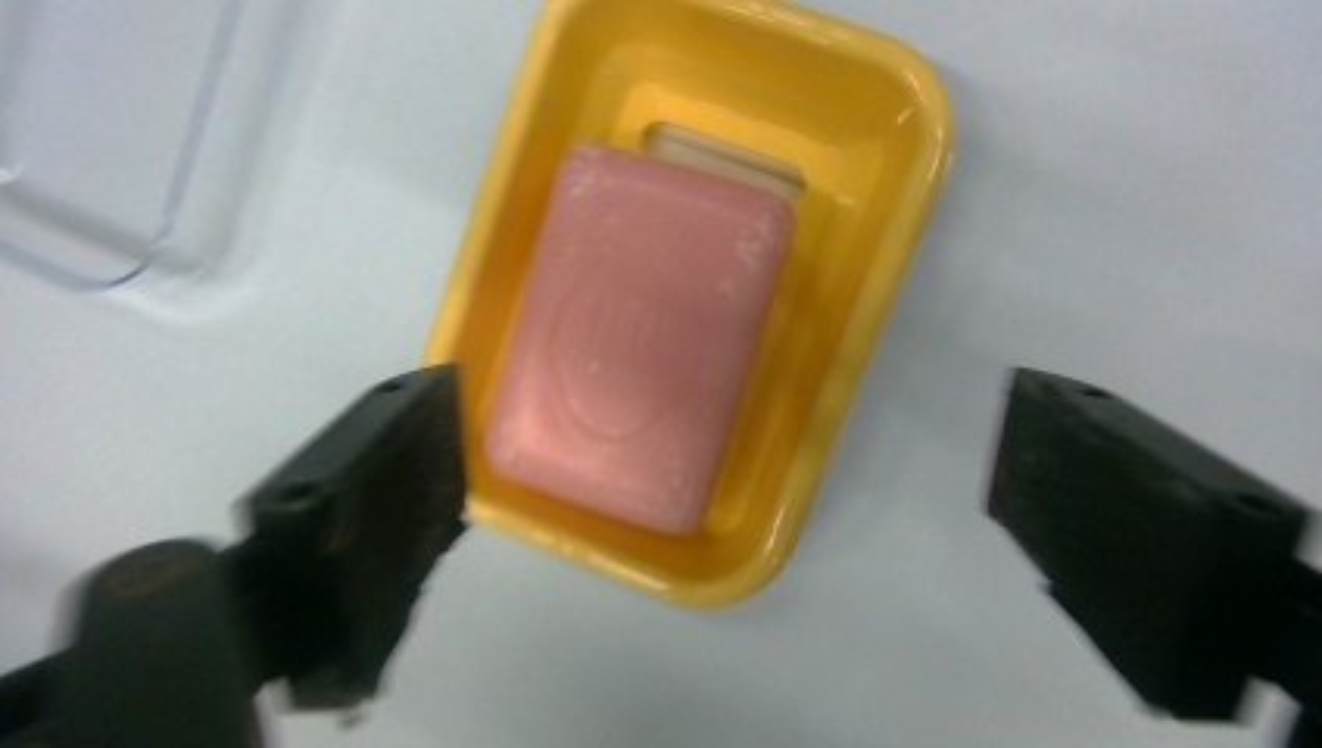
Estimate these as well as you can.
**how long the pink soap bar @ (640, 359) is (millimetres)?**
94 mm

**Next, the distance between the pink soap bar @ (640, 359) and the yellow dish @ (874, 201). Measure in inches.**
2.5 in

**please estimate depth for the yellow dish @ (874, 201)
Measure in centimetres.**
15.2 cm

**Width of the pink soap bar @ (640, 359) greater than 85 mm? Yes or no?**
no

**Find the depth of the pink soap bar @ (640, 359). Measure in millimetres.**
142 mm

